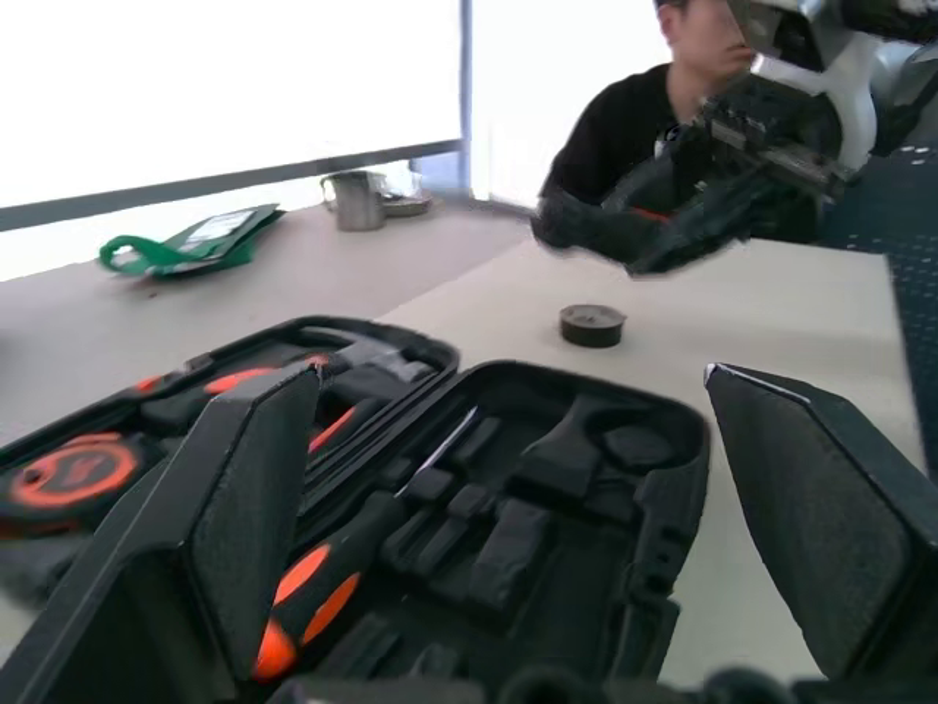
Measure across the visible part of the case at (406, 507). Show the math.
Physical size ≈ 25.5 cm
Endpoints: (82, 511), (702, 505)
Size in the image = √((702 − 82)² + (511 − 505)²) = 620 px
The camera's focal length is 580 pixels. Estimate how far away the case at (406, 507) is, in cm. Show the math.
Distance from the camera = focal length × physical size ÷ size in the image = 580 × 25.5 ÷ 620 = 23.9 cm
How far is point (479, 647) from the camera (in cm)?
19.6
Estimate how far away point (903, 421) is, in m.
0.34
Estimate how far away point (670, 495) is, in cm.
24.6
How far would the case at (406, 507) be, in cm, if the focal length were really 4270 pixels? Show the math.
Distance from the camera = focal length × physical size ÷ size in the image = 4270 × 25.5 ÷ 620 = 175.6 cm
